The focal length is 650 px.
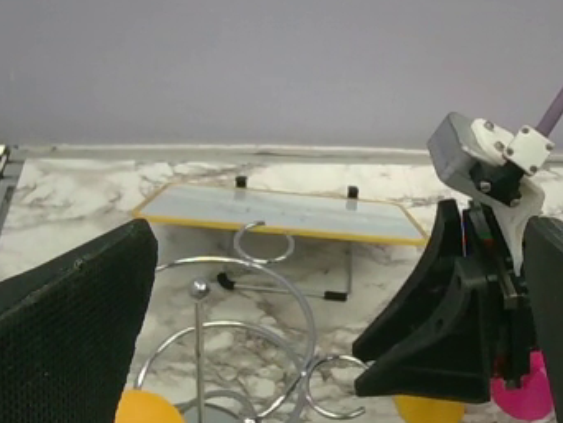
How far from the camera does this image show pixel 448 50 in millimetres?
849

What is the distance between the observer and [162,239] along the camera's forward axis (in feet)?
2.65

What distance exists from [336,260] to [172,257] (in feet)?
0.64

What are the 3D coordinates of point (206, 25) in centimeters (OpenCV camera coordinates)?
(-9.2, -23.2, 80.6)

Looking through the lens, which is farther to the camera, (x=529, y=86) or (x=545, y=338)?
(x=529, y=86)

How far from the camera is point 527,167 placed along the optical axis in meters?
0.29

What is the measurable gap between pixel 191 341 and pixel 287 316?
0.11 m

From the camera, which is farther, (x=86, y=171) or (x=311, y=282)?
(x=86, y=171)

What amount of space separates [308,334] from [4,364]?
0.65 metres

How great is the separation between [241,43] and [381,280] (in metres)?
0.35

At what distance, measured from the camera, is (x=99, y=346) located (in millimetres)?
124

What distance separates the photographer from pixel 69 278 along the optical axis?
0.11 meters

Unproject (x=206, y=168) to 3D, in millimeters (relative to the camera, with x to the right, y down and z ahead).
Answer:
(-100, -60, 905)

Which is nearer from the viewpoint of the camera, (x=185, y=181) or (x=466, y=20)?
(x=466, y=20)

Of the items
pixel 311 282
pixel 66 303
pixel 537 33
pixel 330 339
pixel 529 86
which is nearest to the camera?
pixel 66 303

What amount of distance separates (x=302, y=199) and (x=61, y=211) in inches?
11.45

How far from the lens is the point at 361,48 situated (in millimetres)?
840

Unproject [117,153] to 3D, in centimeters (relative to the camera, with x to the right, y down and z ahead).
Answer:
(-22.0, -8.1, 91.3)

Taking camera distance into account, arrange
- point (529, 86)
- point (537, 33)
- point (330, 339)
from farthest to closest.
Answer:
point (529, 86) > point (537, 33) > point (330, 339)

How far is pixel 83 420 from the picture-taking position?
0.390 ft

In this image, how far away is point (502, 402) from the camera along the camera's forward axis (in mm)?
680

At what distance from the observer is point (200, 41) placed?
0.82 meters

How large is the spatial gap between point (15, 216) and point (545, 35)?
72.2 cm
